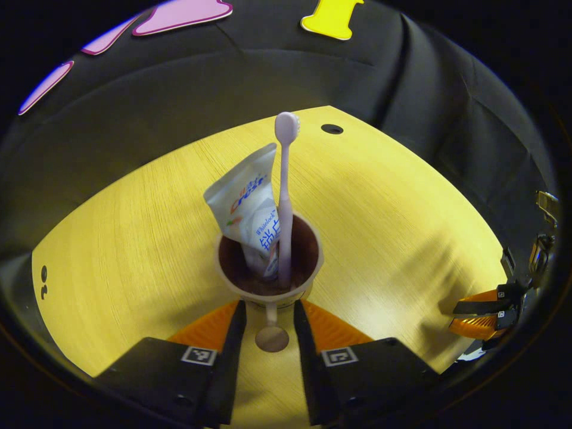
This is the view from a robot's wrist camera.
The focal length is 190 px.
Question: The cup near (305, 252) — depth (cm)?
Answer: 15.4 cm.

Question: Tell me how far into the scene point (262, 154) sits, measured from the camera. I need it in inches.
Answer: 3.7 in.

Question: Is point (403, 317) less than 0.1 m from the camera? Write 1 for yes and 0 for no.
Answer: 0

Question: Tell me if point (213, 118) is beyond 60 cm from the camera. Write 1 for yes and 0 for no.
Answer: 0

